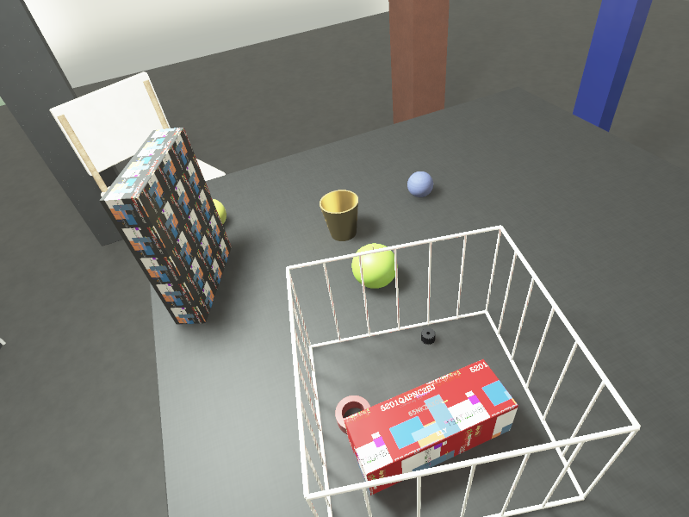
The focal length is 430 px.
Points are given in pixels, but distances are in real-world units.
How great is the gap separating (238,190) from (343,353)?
22.13 inches

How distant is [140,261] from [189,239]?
0.088 metres

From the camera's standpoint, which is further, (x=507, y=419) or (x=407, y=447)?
(x=507, y=419)

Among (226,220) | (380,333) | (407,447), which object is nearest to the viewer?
(407,447)

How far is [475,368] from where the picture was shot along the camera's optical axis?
1.848 ft

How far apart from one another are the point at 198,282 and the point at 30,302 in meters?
1.929

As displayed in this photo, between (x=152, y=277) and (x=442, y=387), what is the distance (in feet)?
1.553

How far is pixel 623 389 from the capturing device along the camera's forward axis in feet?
1.939

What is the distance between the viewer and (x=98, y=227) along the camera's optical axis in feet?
7.663

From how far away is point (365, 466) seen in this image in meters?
0.490

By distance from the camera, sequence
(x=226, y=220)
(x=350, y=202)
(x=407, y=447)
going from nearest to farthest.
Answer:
(x=407, y=447) → (x=350, y=202) → (x=226, y=220)

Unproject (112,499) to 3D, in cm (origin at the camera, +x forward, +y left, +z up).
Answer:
(140.8, 76.2, -79.0)

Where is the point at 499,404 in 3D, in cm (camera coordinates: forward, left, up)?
(52.4, -18.9, -17.8)

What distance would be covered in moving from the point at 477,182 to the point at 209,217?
1.937ft

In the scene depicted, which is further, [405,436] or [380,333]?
[380,333]

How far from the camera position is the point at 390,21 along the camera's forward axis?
2469 millimetres

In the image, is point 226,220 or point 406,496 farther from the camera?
point 226,220

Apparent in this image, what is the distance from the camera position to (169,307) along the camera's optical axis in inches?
29.00

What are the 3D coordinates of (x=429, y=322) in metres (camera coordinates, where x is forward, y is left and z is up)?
(0.703, -0.139, -0.105)

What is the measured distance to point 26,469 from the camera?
151.7cm

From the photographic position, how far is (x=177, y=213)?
0.686 metres

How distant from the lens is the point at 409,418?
52.5cm

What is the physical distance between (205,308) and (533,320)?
0.557m
